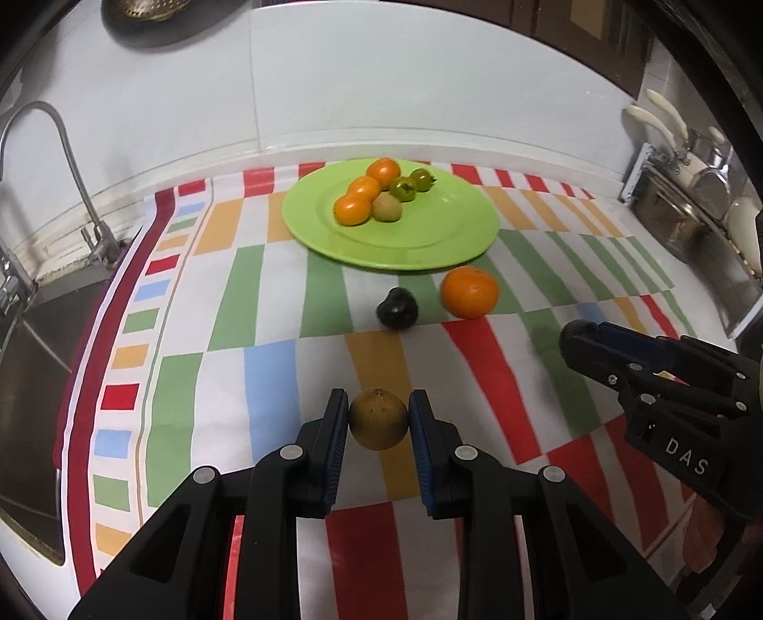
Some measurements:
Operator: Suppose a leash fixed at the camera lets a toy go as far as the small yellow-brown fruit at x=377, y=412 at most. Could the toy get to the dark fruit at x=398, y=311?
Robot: no
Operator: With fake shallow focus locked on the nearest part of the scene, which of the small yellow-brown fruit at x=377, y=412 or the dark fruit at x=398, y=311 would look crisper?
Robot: the small yellow-brown fruit
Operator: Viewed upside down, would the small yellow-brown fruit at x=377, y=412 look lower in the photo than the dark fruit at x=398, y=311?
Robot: no
